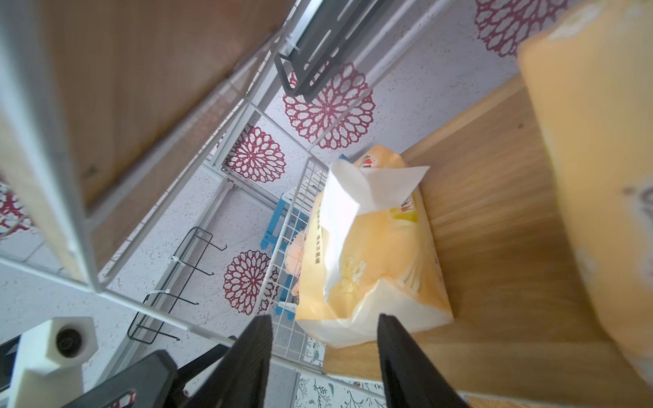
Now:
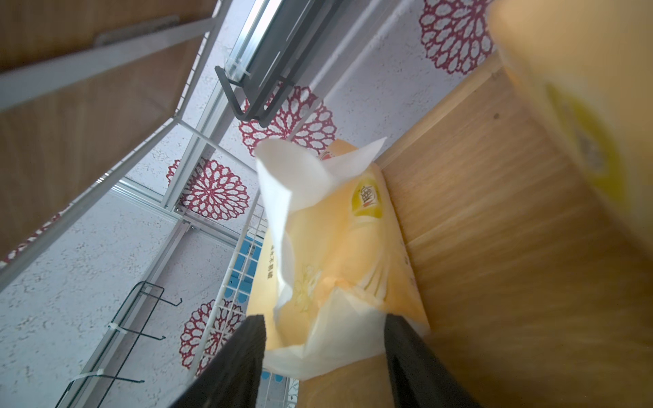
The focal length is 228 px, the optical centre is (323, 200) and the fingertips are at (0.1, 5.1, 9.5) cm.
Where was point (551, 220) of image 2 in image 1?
[539, 218]
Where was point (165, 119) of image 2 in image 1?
[239, 99]
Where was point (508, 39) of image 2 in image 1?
[529, 83]
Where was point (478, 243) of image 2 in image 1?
[482, 228]
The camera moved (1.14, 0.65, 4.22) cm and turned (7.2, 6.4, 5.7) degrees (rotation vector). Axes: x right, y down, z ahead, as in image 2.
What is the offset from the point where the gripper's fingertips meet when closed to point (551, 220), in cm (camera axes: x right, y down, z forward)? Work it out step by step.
Match in image 1: (539, 218)
Lens distortion: small
With the camera's turn undone = (539, 218) rotated by (-7.2, -6.4, -5.7) degrees = (499, 225)
Disparity in x = 499 - 551 = -52 px
Pixels from centre = 499 - 323 = 176 px
Depth = (focal length · move right - pixels from centre · move ahead) / disparity = (228 · 1.14 - 176 · 4.22) / (-52) = (259.92 - 742.72) / (-52) = -482.8 / (-52) = 9.3 cm
Right of the camera = (x - centre x) · depth / focal length = (551 - 323) · 9.3 / 228 = 9.3 cm
Down from the camera = (y - centre y) · depth / focal length = (220 - 200) · 9.3 / 228 = 0.8 cm
Offset = (right, down, depth) - fingertips = (9.3, 0.8, 9.3) - (0.1, 5.1, 9.5) = (9.2, -4.3, -0.2) cm
Between the fingers? no
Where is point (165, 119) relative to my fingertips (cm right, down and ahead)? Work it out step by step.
Match in image 1: (239, 99)
Lens distortion: small
With the camera's turn undone = (239, 99) rotated by (-7.2, -6.4, -5.7) degrees = (205, 137)
Disparity in x = 205 - 165 = 40 px
Pixels from centre = 205 - 323 = -118 px
Depth = (focal length · move right - pixels from centre · move ahead) / disparity = (228 · 1.14 - (-118) · 4.22) / 40 = (259.92 - (-497.96)) / 40 = 757.88 / 40 = 18.9 cm
Right of the camera ≈ -13.1 cm
Down from the camera ≈ -6.3 cm
Offset = (right, down, depth) - fingertips = (-13.1, -6.3, 18.9) - (0.1, 5.1, 9.5) = (-13.2, -11.4, 9.4) cm
Between the fingers? no
